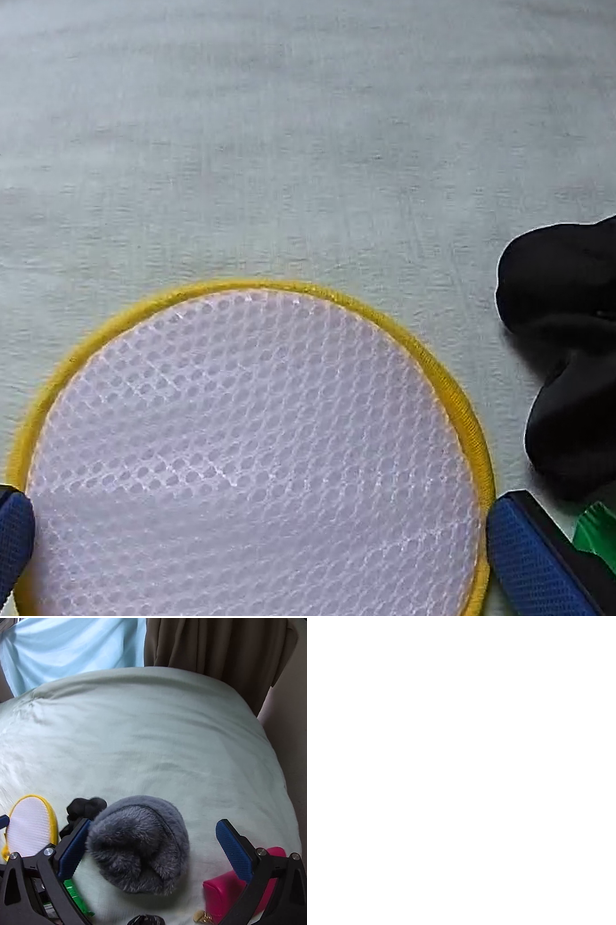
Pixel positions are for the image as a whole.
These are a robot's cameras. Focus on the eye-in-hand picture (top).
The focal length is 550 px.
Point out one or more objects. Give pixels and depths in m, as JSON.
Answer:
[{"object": "pale green bed sheet", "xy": [173, 105], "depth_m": 0.159}]

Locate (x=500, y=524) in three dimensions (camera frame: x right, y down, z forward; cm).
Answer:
(3.8, 4.1, 9.7)

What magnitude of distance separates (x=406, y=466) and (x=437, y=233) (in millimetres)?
63

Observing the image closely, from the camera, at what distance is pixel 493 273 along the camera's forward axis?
13.4cm

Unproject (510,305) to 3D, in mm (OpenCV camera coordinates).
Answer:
(46, -1, 121)

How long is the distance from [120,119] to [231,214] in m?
0.054

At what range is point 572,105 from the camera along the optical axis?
0.167 m

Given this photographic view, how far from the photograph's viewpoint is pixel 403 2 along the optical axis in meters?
0.191

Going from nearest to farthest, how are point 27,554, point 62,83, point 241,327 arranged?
point 27,554 → point 241,327 → point 62,83

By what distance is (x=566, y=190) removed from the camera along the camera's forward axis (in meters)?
0.149

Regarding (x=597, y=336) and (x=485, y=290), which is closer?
(x=597, y=336)

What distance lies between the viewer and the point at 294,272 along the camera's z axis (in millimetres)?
133

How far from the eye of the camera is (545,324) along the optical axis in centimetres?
11.4

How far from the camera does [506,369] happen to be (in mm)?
123

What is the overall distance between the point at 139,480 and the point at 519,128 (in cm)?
14.9

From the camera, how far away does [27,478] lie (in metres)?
0.101

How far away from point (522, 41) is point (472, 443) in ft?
0.520
